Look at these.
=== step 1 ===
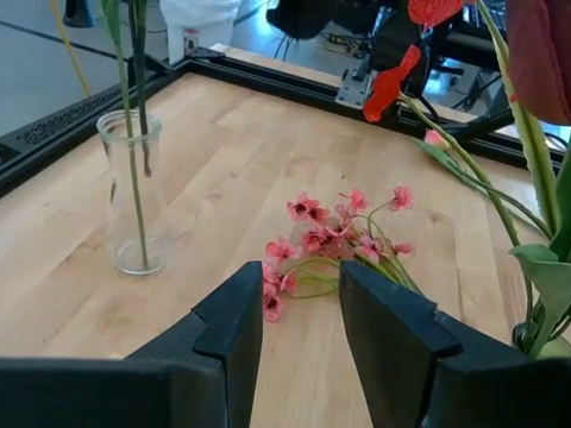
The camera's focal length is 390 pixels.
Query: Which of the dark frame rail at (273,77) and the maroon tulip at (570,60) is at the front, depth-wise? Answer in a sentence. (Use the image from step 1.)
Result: In the comparison between the dark frame rail at (273,77) and the maroon tulip at (570,60), the closer to the camera is the maroon tulip.
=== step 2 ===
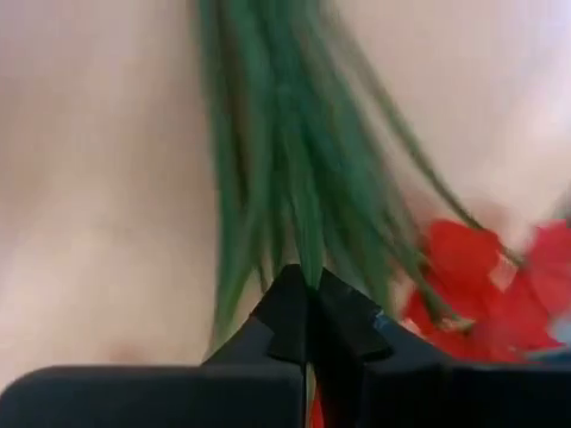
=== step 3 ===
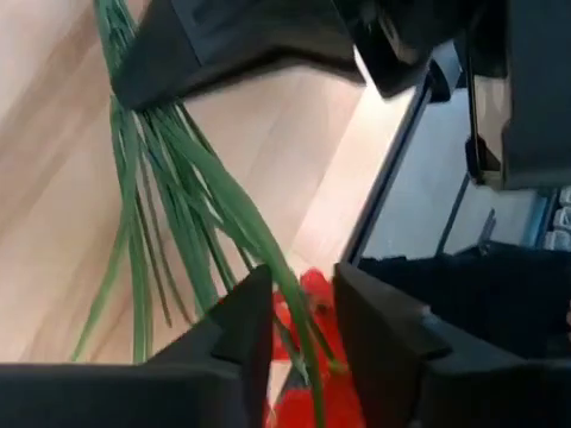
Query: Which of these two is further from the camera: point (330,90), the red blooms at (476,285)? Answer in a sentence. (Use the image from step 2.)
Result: Between point (330,90) and the red blooms at (476,285), the one lying at greater depth is the red blooms at (476,285).
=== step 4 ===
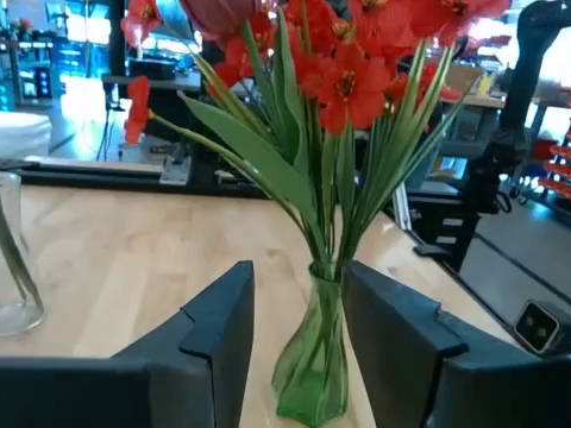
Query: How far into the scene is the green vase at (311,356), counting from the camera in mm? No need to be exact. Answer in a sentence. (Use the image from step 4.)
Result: The camera sees the green vase at (311,356) at a depth of 285 millimeters.
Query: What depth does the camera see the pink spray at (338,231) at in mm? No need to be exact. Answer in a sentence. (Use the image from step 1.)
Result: The camera is separated from the pink spray at (338,231) by 415 millimeters.
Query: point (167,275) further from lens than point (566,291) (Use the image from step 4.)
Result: no
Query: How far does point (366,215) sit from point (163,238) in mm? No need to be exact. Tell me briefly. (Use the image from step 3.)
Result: Between point (163,238) and point (366,215), the distance is 144 millimeters.
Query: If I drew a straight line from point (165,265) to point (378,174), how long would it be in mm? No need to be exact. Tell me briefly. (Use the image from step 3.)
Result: The 3D distance between point (165,265) and point (378,174) comes to 158 millimeters.
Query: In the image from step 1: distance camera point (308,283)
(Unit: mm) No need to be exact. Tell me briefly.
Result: The z-distance from the camera to point (308,283) is 387 millimeters.
